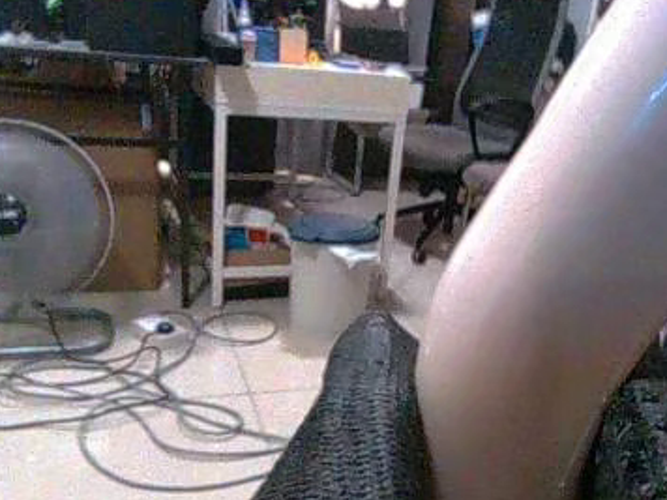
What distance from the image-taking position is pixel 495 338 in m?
0.071

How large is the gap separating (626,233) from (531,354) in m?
0.014

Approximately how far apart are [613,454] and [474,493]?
0.56 inches

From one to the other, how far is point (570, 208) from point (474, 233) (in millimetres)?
13

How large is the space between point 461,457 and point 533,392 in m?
0.010

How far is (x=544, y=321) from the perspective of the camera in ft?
0.225

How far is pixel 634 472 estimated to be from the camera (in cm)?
6.4

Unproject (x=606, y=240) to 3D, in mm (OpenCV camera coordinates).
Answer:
(25, -1, 67)

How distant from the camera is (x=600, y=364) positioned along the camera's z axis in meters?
0.068

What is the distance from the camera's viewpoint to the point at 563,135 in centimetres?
7.1

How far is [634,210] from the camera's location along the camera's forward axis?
6.6 centimetres

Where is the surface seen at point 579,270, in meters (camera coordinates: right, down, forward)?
(0.022, 0.002, 0.068)

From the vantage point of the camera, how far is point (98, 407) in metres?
1.559

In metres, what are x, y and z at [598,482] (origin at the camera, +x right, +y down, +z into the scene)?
(0.026, 0.022, 0.070)

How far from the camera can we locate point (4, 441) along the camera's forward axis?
143.5 centimetres

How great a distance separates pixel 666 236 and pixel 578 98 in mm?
16

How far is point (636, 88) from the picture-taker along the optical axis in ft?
0.217

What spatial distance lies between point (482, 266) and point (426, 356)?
0.013m
